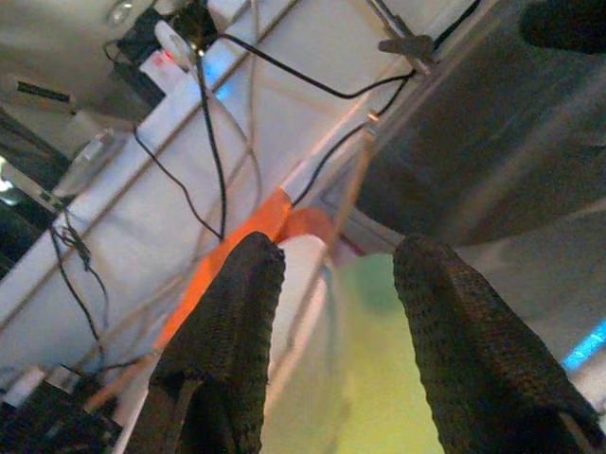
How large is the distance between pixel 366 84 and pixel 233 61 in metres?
0.197

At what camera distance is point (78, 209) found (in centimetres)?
51.6

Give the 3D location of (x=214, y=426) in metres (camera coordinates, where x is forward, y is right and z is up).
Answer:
(0.059, -0.015, -0.031)

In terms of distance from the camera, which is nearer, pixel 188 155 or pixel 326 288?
pixel 326 288

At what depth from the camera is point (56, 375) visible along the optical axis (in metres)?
0.522

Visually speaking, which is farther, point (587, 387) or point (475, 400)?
point (587, 387)

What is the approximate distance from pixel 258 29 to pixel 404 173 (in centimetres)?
27.3

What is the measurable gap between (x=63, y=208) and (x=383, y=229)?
44.5 centimetres

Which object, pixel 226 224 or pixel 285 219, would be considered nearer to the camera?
pixel 285 219

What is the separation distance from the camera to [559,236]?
176mm

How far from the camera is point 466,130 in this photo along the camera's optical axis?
511mm

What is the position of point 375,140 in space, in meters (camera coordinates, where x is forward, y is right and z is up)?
(0.505, 0.091, 0.118)

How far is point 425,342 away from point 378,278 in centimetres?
15.8

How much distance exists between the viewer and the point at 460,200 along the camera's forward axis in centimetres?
51.9

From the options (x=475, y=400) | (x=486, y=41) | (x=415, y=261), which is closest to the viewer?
(x=475, y=400)

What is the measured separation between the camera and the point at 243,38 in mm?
487

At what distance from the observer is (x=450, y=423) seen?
0.222 ft

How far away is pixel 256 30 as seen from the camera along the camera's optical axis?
49.2 cm

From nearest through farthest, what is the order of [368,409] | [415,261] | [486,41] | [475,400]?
[475,400] → [415,261] → [368,409] → [486,41]

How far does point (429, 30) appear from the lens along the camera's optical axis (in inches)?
22.58

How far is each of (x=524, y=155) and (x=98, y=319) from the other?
2.156 feet

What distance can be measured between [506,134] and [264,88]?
339mm

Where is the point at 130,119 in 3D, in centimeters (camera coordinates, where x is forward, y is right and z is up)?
(56.4, -26.4, 16.4)
